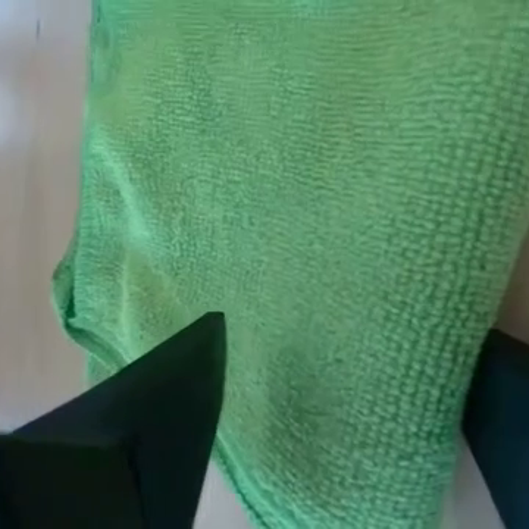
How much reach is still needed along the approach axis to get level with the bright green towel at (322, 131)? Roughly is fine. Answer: about 2 centimeters
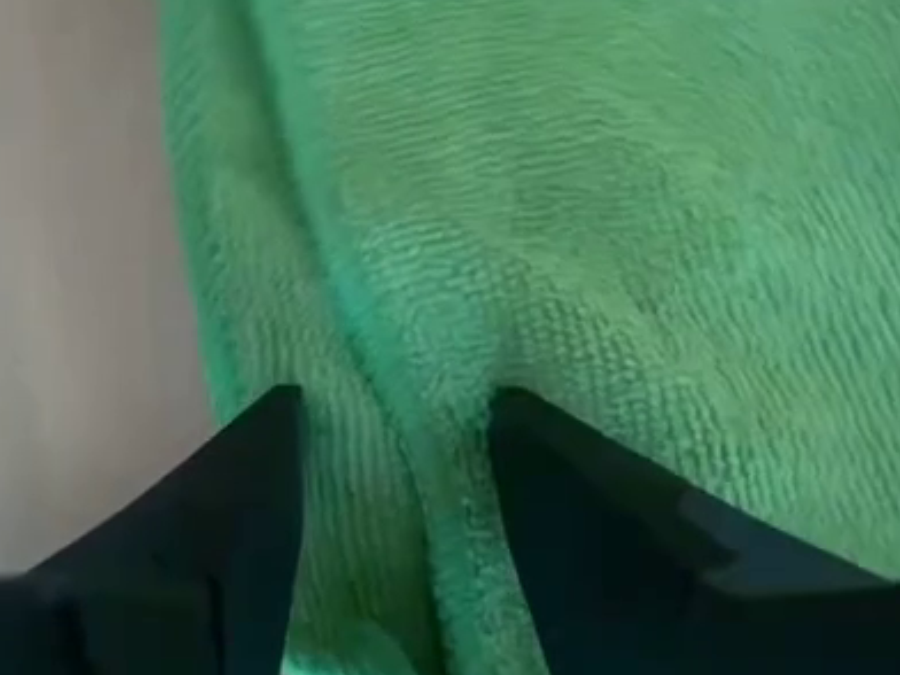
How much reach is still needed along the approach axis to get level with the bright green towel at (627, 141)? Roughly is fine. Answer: about 2 centimeters
